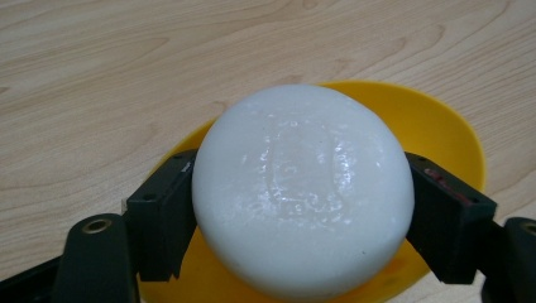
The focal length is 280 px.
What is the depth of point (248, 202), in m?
0.069
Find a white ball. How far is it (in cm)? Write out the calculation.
Location: (302, 187)
Edges: (234, 106), (370, 277)
Apparent size = √((370 − 234)² + (277 − 106)²) = 218 px
Real size ≈ 5.9 cm
Depth = focal length × real size / apparent size = 280 × 5.9 / 218 = 7.6 cm
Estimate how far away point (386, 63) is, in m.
0.183
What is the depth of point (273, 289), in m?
0.065
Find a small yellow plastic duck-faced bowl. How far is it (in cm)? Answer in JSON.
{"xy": [434, 134], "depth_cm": 10.9}
